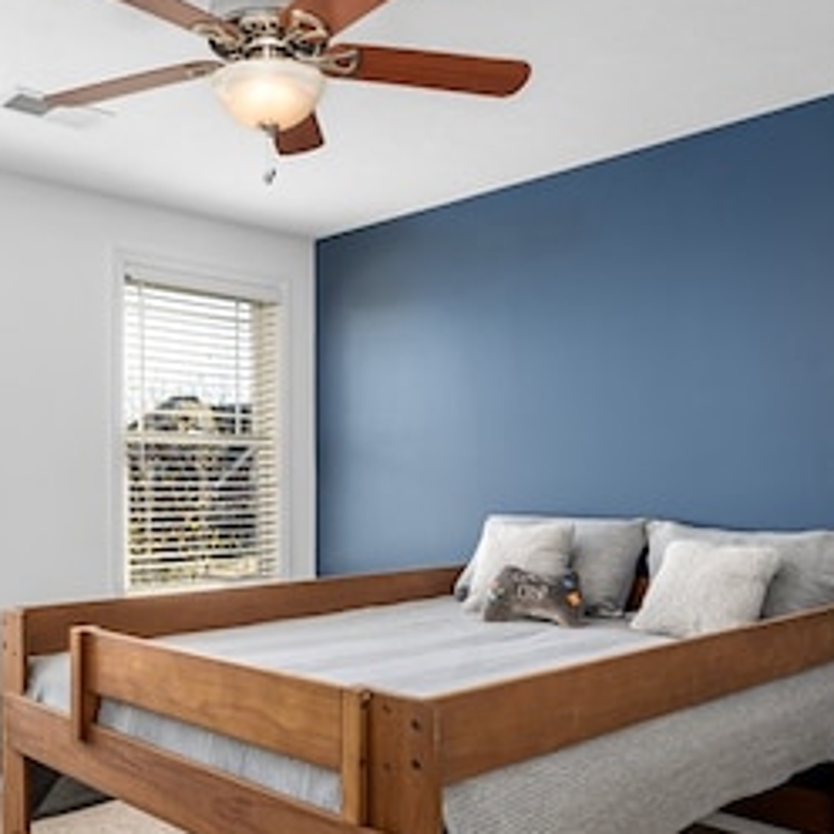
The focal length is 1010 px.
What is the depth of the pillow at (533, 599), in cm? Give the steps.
Edge pixels: (485, 601), (584, 606)
True size ≈ 32.0 cm
Size in the image = sqrt((584 - 485)^2 + (606 - 601)^2) = 99 px
Distance from the camera = focal length * true size / size in the image = 1010 * 32.0 / 99 = 326.5 cm
